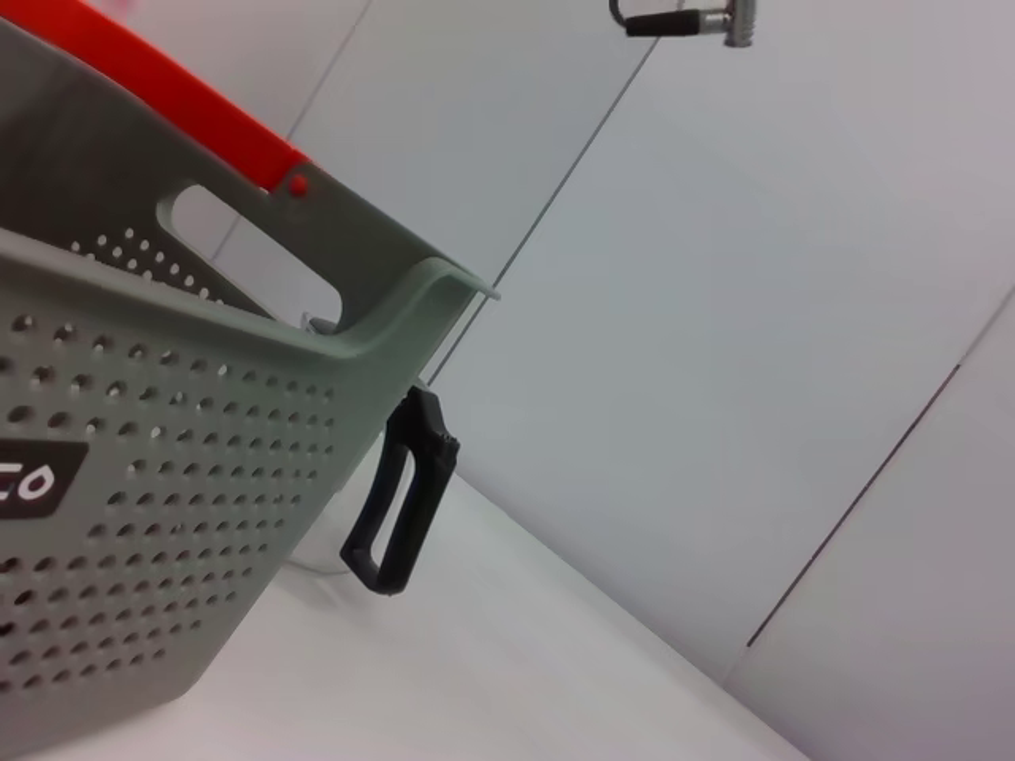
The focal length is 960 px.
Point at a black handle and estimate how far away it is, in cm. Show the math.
Pixel: (417, 432)
Endpoints: (369, 587), (437, 400)
Size in pixels = sqrt((437 - 369)**2 + (587 - 400)**2) = 199 px
Physical size ~ 10.5 cm
Depth = focal length * physical size / size in pixels = 960 * 10.5 / 199 = 50.7 cm
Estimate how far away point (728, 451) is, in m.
0.87
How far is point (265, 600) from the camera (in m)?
0.48
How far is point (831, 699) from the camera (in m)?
0.83
